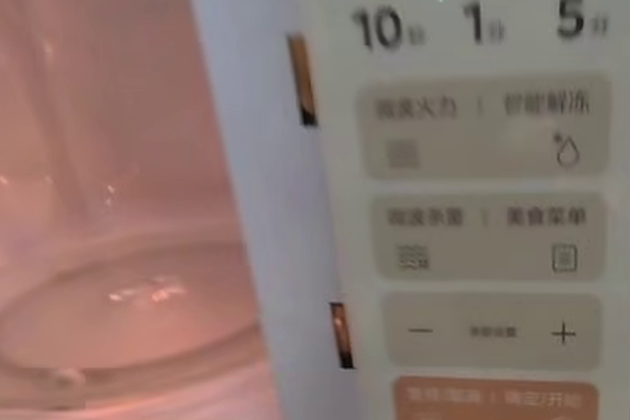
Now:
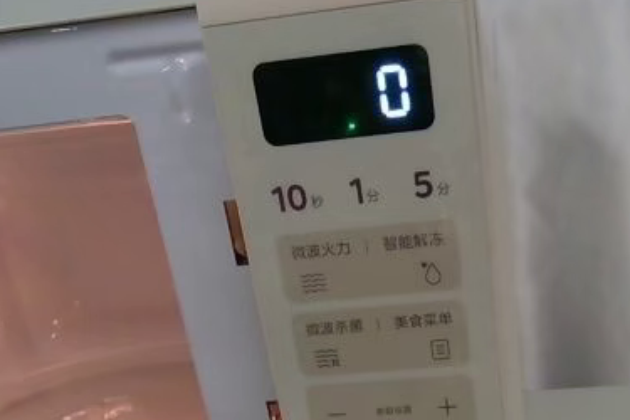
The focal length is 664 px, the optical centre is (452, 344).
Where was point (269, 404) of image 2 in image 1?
[333, 305]
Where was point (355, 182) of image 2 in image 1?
[472, 8]
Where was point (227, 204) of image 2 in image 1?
[293, 40]
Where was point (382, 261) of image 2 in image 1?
[499, 128]
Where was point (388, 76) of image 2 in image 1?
out of view
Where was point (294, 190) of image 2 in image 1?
[386, 17]
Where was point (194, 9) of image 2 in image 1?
out of view
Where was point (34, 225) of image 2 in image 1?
[85, 78]
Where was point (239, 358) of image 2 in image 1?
[299, 249]
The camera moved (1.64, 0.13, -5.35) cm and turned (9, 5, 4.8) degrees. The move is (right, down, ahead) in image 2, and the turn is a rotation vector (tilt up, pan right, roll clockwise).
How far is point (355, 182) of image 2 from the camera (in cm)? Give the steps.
In image 1: (472, 8)
Lens distortion: small
Corrected for the turn = (472, 8) rotated by (-9, -5, -4.8) degrees = (392, 131)
Disparity in y = 131 - 182 = -51 px
Pixels from centre = 131 - 344 = -213 px
Depth = (focal length · move down - pixels from centre · move ahead) / disparity = (664 · 0.13 - (-213) · (-5.35)) / (-51) = (86.32 - 1139.55) / (-51) = -1053.23 / (-51) = 20.7 cm
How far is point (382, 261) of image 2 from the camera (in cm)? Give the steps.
In image 1: (499, 128)
Lens distortion: small
Corrected for the turn = (499, 128) rotated by (-9, -5, -4.8) degrees = (427, 238)
Disparity in x = 427 - 382 = 45 px
Pixels from centre = 427 - 452 = -25 px
Depth = (focal length · move right - pixels from centre · move ahead) / disparity = (664 · 1.64 - (-25) · (-5.35)) / 45 = (1088.96 - 133.75) / 45 = 955.21 / 45 = 21.2 cm
